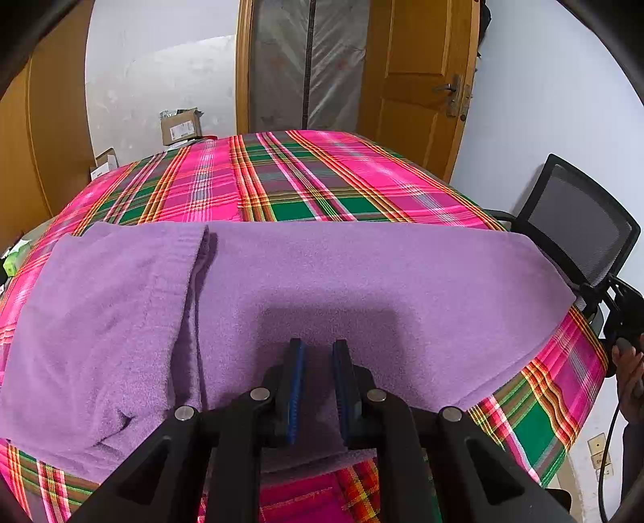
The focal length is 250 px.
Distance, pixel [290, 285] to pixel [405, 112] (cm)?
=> 122.3 centimetres.
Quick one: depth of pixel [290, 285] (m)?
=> 0.152 metres.
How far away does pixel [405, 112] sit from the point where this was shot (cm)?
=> 94.1 centimetres.
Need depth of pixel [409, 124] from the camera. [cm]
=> 94.1 centimetres.
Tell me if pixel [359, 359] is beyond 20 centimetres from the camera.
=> No.
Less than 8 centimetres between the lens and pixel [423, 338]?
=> No.
